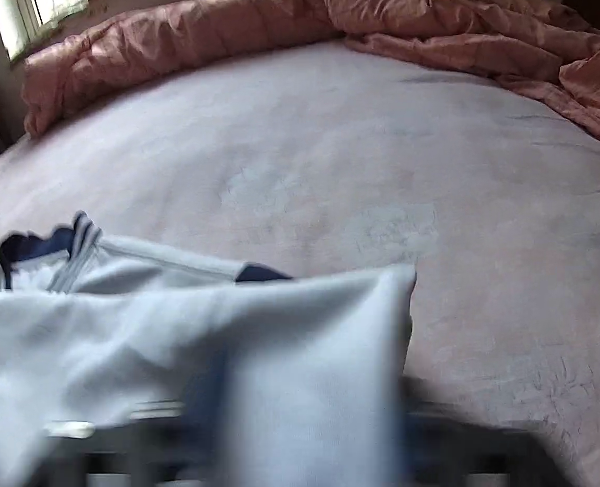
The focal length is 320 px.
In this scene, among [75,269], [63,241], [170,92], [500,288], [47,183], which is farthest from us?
[170,92]

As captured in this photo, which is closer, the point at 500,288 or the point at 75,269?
the point at 500,288

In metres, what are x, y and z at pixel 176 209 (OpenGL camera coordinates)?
(-0.109, 0.031, -0.271)

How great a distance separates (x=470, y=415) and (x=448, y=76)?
494 millimetres

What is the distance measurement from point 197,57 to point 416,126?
616 mm

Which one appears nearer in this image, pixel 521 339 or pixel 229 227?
pixel 521 339

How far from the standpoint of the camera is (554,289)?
16.1 centimetres

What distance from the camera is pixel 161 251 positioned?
0.234 m

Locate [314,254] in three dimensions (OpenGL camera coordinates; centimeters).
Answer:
(0.9, -0.7, -21.1)

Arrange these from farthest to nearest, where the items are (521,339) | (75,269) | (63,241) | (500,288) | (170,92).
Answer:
1. (170,92)
2. (63,241)
3. (75,269)
4. (500,288)
5. (521,339)

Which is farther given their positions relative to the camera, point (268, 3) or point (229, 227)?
point (268, 3)

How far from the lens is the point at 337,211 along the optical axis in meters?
0.240

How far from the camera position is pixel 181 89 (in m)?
0.565

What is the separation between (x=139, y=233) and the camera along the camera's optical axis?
0.256 m

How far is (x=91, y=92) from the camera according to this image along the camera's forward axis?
684mm

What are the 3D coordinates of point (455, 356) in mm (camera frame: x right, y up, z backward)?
(81, -57, -146)

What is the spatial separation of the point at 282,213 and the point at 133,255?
0.126 metres

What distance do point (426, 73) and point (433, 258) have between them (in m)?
0.406

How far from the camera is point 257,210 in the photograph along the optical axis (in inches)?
9.95

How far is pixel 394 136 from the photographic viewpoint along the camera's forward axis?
30.9 cm

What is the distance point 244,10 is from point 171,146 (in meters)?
0.521

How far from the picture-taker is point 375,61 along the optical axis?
522 millimetres

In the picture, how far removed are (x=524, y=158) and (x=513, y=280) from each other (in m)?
0.173
